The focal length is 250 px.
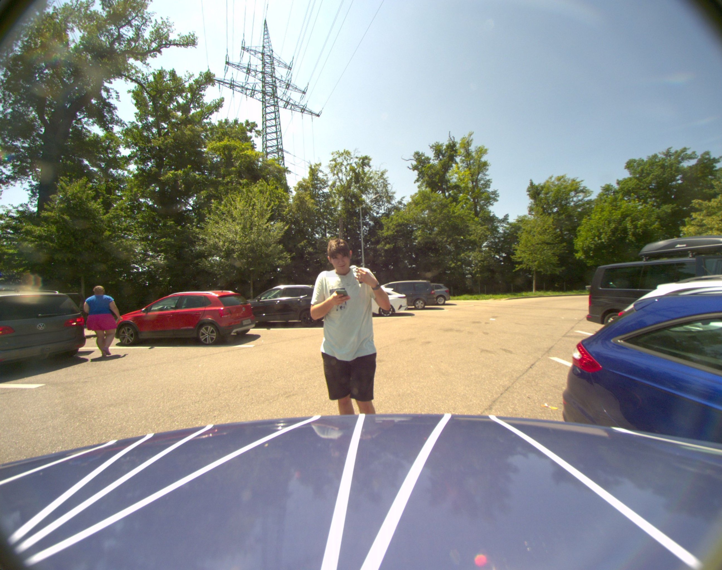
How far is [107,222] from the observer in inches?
483

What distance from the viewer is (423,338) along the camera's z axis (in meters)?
7.73

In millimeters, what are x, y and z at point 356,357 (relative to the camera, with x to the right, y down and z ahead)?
(-44, 549, 2004)

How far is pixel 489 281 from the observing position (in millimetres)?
35251

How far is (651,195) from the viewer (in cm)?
4897

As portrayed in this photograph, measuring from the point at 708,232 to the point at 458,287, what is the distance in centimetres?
2129

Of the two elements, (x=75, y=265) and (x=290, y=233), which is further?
(x=290, y=233)

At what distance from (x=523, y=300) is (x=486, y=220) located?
17355 millimetres

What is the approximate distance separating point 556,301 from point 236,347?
72.0 feet

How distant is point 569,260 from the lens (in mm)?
38569

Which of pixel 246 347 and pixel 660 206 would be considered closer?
pixel 246 347

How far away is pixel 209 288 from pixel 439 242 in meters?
22.5

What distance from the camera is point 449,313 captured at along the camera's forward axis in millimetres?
13337

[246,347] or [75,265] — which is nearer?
[246,347]

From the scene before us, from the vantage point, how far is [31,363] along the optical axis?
499 cm

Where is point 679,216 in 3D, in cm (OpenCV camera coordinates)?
(5659, -1270, 4527)

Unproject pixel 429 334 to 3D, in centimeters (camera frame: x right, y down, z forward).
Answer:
(217, 151, 824)

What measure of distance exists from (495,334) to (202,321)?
851 cm

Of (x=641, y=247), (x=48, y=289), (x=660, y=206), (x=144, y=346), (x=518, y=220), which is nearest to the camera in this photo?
(x=144, y=346)

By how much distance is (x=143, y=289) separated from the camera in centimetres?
1890

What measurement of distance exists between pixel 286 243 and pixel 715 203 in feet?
90.8

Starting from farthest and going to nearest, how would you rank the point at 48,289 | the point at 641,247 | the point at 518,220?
the point at 518,220
the point at 641,247
the point at 48,289

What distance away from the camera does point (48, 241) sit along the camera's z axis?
441 inches
